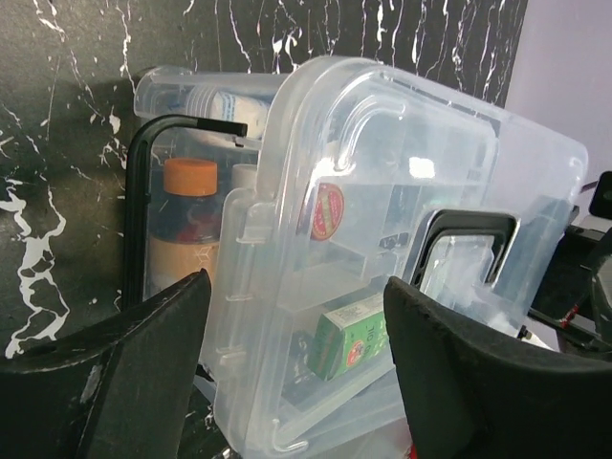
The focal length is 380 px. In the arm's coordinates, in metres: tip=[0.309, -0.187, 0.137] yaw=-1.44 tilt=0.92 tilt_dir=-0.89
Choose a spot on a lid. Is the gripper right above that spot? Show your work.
Lid: pixel (187, 176)
Spot straight below the gripper: (294, 279)
Gap right in the image: about 0.009 m (as if seen from straight overhead; perspective puts the point's pixel left of the landing spot)
Gap up in the image: about 0.023 m
Image right, in the arm's axes = (cos(yaw), sin(yaw)) = (cos(-1.44), sin(-1.44)) = (0.130, -0.991)
Image up, in the arm's axes = (-sin(yaw), cos(yaw)) = (0.991, 0.130)
Move = gap right * image right + gap up * image up = 0.009 * (0.130, -0.991) + 0.023 * (0.991, 0.130) = (0.024, -0.006) m
Goal = tip + move = (0.309, -0.187) + (0.024, -0.006) = (0.333, -0.193) m
Length of the move = sqrt(0.024^2 + (-0.006)^2) = 0.025 m
Lined up (within 0.02 m)? 0.025 >= 0.02, so no
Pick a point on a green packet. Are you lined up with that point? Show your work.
Green packet: pixel (337, 353)
Spot straight below the gripper: (294, 279)
Gap right in the image: about 0.023 m
Gap up in the image: about -0.050 m
Image right, in the arm's axes = (cos(yaw), sin(yaw)) = (cos(-1.44), sin(-1.44)) = (0.130, -0.991)
Image up, in the arm's axes = (-sin(yaw), cos(yaw)) = (0.991, 0.130)
Move = gap right * image right + gap up * image up = 0.023 * (0.130, -0.991) + (-0.050) * (0.991, 0.130) = (-0.047, -0.029) m
Goal = tip + move = (0.309, -0.187) + (-0.047, -0.029) = (0.262, -0.216) m
Length of the move = sqrt((-0.047)^2 + (-0.029)^2) = 0.055 m
Lined up (within 0.02 m)? 0.055 >= 0.02, so no
